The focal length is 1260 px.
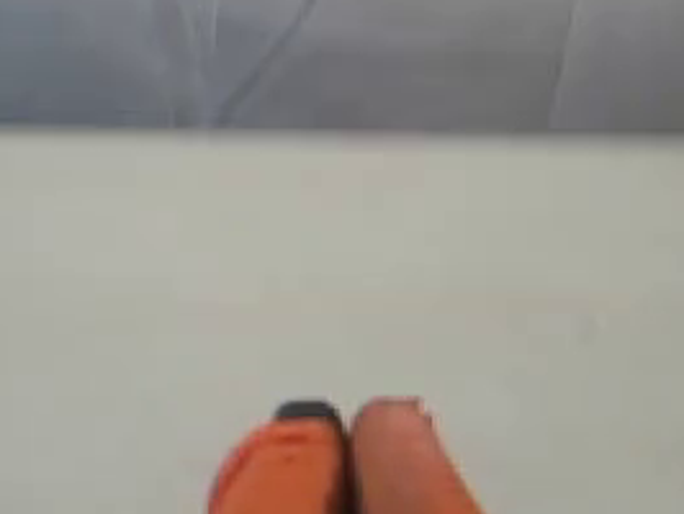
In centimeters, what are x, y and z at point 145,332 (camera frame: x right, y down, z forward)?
(-8.8, 3.4, 57.1)

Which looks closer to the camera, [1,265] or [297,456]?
[297,456]

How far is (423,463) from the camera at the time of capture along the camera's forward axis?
0.339 feet

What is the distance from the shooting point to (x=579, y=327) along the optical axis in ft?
2.013

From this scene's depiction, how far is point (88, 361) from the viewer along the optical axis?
21.67 inches

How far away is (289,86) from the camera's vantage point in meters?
0.893

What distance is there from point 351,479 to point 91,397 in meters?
0.444

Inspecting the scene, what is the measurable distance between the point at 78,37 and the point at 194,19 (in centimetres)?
8.1

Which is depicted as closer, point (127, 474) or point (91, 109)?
point (127, 474)

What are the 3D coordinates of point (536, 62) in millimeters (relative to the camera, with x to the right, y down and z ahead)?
(140, -140, 907)

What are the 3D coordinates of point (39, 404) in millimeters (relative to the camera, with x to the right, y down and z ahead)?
(-123, 60, 523)

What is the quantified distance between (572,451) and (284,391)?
123 mm

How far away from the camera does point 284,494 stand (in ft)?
0.319

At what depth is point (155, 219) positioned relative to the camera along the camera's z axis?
65.2 centimetres

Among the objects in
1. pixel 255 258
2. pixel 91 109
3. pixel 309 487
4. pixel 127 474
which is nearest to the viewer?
pixel 309 487

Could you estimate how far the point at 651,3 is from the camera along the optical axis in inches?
34.97

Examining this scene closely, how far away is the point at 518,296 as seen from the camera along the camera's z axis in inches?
24.77

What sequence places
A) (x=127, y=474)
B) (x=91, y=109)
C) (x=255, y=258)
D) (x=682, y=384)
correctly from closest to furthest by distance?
(x=127, y=474)
(x=682, y=384)
(x=255, y=258)
(x=91, y=109)

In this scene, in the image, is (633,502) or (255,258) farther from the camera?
(255,258)

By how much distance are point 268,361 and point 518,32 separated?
41.7 cm

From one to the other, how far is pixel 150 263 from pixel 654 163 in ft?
1.080

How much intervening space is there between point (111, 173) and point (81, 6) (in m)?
0.208

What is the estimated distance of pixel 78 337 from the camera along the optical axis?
1.842ft
